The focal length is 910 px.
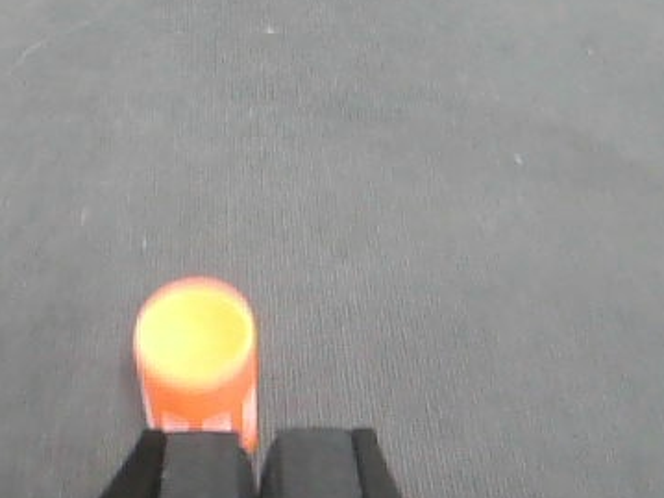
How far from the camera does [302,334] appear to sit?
1.378ft

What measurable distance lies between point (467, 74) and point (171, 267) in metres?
0.216

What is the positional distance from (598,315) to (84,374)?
0.236 meters

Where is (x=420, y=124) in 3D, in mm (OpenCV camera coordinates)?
(49, -69, 514)

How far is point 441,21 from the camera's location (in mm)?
572

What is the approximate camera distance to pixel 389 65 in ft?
1.786

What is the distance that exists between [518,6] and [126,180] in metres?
0.273

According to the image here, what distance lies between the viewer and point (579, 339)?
427mm

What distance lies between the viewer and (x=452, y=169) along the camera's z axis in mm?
493

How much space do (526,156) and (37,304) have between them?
26.6 centimetres

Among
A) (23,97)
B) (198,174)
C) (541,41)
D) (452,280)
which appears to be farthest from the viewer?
(541,41)

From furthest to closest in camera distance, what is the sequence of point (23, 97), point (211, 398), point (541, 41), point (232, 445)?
point (541, 41)
point (23, 97)
point (211, 398)
point (232, 445)

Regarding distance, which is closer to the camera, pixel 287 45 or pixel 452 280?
pixel 452 280

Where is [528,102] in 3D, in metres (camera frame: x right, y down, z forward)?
(0.110, -0.083, 0.528)

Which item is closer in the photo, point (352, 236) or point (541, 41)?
point (352, 236)

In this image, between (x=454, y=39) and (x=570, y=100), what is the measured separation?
0.263 ft

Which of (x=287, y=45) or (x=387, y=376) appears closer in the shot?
(x=387, y=376)

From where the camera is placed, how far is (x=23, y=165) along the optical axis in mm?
485

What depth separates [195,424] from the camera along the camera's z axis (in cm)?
33.3

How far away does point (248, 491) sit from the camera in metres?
0.105

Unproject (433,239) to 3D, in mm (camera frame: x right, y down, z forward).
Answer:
(50, -5, 461)

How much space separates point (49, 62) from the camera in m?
0.539

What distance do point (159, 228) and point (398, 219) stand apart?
12.1cm
